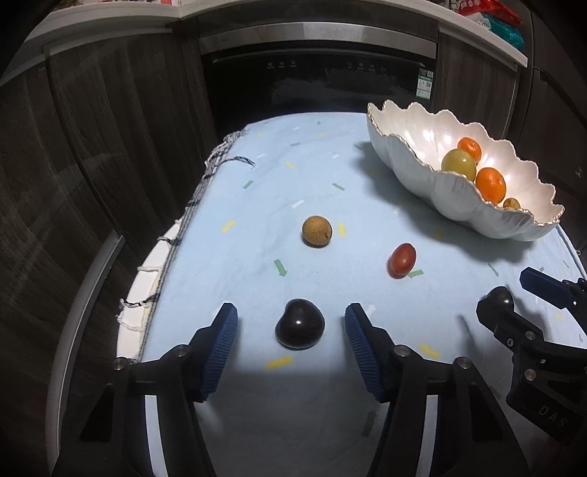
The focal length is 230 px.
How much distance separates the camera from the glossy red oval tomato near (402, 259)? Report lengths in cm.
14.7 centimetres
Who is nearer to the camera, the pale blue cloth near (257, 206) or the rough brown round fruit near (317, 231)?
The rough brown round fruit
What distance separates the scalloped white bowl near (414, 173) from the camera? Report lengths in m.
0.162 metres
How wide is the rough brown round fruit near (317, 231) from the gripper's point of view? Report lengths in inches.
0.9 inches
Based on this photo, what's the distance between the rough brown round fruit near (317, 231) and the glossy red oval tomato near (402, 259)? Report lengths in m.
0.065 metres
